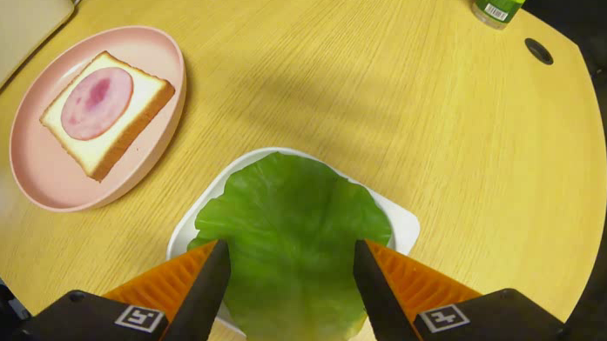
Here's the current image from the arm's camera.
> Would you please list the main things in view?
Bread with a pink slice on a pink plate, a green leaf on a white dish, part of a green container, and gripper fingers.
> Tell me how far into the scene point 400,162 sits, measured from the camera. In centimetres, please. Return JSON.
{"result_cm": 21.6}
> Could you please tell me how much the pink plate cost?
Sorry, the photo can't show that.
> What depth would a depth sensor at the camera report for the white tray near 400,222? In centimetres, please. Return JSON.
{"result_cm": 18.9}
> what is distance of point 179,26 to the camera
In centimetres, please. Return JSON.
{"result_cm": 26.4}
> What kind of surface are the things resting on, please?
A light, wood-grain tabletop.
